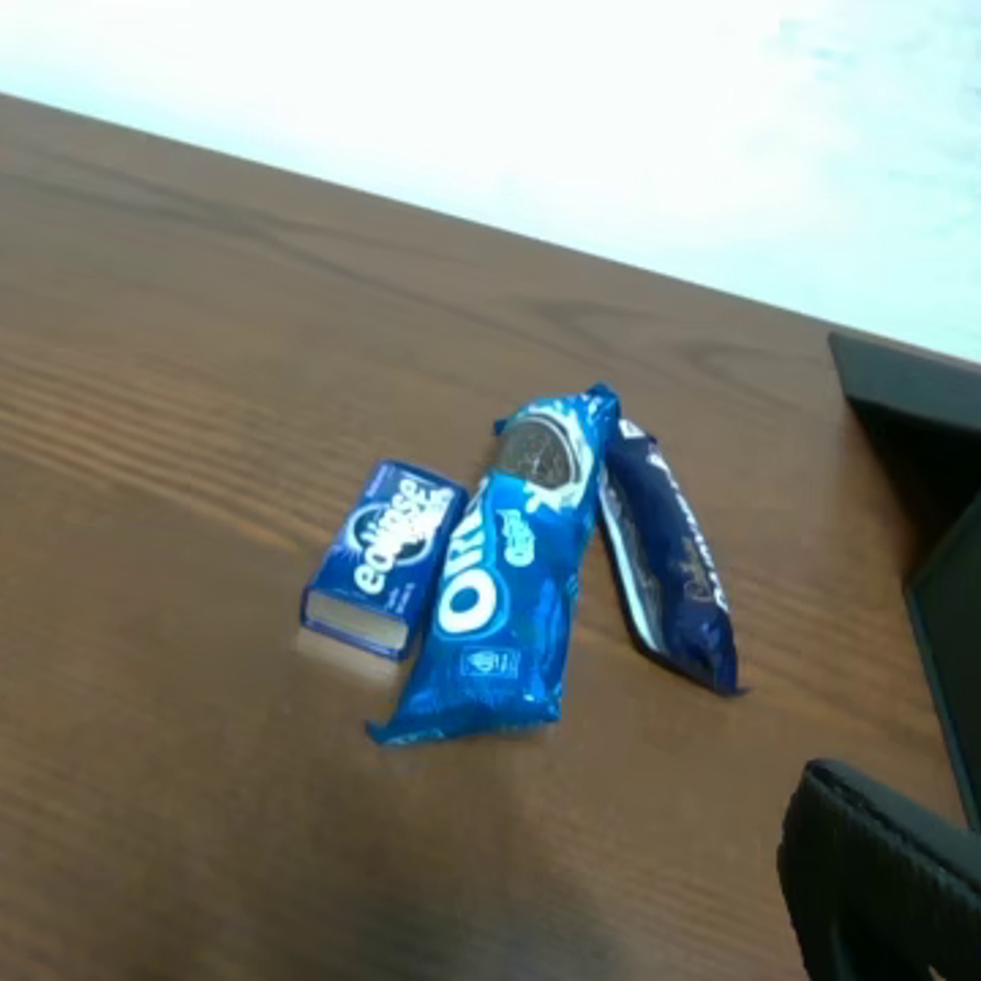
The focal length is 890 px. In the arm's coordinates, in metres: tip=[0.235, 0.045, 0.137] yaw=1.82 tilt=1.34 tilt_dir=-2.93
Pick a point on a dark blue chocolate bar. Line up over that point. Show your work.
Dark blue chocolate bar: pixel (666, 570)
Where the gripper would land: below the picture
Error right in the picture ≈ 0.132 m
Error up in the picture ≈ 0.184 m
Picture right, in the arm's axes = (cos(yaw), sin(yaw)) = (cos(1.82), sin(1.82)) = (-0.247, 0.969)
Picture up, in the arm's axes = (-sin(yaw), cos(yaw)) = (-0.969, -0.247)
Move = error right · picture right + error up · picture up = 0.132 · (-0.247, 0.969) + 0.184 · (-0.969, -0.247) = (-0.211, 0.082) m
Target = tip + move = (0.235, 0.045) + (-0.211, 0.082) = (0.024, 0.127) m
Length of the move = √((-0.211)² + 0.082²) = 0.226 m
Already lined up (within 0.02 m)? 0.226 ≥ 0.02, so no
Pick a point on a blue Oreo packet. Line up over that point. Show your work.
Blue Oreo packet: pixel (489, 668)
Where the gripper would land: below the picture
Error right in the picture ≈ 0.055 m
Error up in the picture ≈ 0.118 m
Picture right, in the arm's axes = (cos(yaw), sin(yaw)) = (cos(1.82), sin(1.82)) = (-0.247, 0.969)
Picture up, in the arm's axes = (-sin(yaw), cos(yaw)) = (-0.969, -0.247)
Move = error right · picture right + error up · picture up = 0.055 · (-0.247, 0.969) + 0.118 · (-0.969, -0.247) = (-0.128, 0.024) m
Target = tip + move = (0.235, 0.045) + (-0.128, 0.024) = (0.107, 0.069) m
Length of the move = √((-0.128)² + 0.024²) = 0.130 m
Already lined up (within 0.02 m)? 0.130 ≥ 0.02, so no
